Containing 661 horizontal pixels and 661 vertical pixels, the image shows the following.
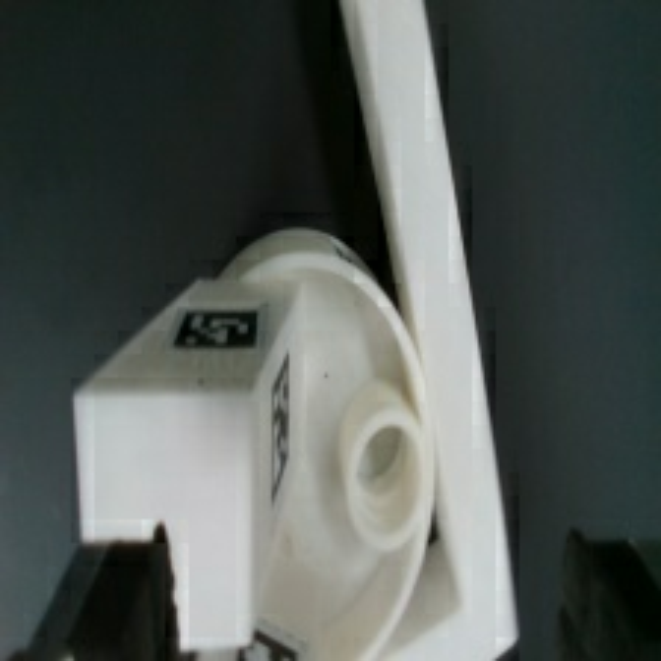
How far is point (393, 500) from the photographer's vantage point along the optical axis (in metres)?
0.187

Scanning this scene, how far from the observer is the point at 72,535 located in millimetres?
193

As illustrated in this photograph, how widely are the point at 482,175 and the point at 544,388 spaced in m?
0.063

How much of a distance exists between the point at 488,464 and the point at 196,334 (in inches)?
4.48

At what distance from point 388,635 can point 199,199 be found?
0.120 meters

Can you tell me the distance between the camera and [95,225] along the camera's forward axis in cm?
17.5

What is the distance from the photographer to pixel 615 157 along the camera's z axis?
198 mm

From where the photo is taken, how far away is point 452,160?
189 mm

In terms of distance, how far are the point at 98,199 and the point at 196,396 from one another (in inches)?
4.11

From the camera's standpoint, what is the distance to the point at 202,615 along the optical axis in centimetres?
10.2

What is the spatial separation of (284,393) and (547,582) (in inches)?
6.30

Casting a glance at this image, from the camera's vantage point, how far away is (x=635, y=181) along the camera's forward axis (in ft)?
0.658

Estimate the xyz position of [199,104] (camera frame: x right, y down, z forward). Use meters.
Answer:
(-0.051, -0.046, 0.174)

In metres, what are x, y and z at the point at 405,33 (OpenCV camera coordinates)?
(0.022, -0.052, 0.149)

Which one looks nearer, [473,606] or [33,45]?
[33,45]

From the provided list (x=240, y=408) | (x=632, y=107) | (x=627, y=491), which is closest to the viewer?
(x=240, y=408)

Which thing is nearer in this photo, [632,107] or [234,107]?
[234,107]

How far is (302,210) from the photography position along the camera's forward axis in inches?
7.25

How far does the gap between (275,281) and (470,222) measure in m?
0.086

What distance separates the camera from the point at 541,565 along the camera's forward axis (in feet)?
0.734

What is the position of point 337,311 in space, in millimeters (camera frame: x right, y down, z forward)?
(1, -3, 181)

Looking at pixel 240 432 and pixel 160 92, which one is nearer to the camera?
pixel 240 432

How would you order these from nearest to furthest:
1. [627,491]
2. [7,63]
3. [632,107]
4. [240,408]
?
[240,408] → [7,63] → [632,107] → [627,491]
